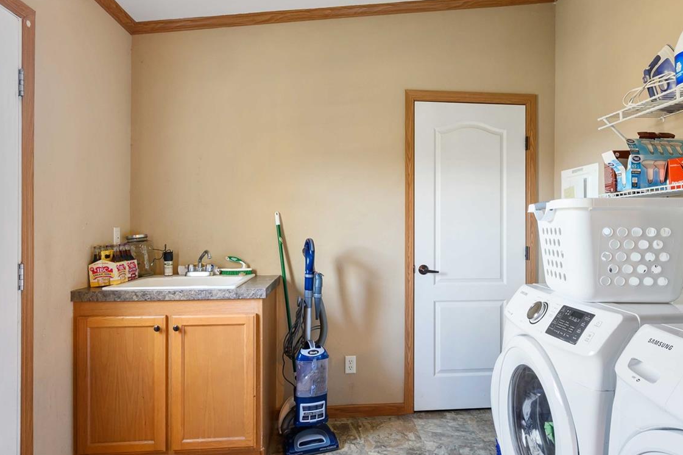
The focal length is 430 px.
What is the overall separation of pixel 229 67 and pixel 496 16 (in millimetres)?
1733

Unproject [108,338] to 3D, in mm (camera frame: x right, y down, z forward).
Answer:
(-1093, 522, 2161)

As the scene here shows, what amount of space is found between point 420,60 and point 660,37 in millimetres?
1324

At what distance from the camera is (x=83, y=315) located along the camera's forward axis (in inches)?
85.1

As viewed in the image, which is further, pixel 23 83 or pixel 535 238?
pixel 535 238

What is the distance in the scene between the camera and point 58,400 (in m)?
2.05

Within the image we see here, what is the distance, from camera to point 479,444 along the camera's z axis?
232cm

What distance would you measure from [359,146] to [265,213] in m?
0.72

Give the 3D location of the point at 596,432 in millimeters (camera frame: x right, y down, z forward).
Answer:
(651, 520, 1056)

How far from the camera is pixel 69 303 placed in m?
2.13

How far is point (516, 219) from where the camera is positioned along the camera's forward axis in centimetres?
268

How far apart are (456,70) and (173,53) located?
1760mm

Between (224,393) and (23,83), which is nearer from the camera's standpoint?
(23,83)

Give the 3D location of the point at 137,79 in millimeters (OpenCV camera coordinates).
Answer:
(-1219, -900, 2686)

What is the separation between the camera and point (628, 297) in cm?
123

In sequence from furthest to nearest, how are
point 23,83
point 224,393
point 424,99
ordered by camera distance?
point 424,99, point 224,393, point 23,83

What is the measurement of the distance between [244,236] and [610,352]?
6.89 ft

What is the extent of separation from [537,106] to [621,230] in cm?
174

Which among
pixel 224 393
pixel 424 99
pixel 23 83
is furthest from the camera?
pixel 424 99

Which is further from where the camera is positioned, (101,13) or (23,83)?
(101,13)

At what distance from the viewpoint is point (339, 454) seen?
2.30 meters

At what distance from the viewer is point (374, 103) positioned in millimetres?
2695

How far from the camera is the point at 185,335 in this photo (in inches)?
84.6
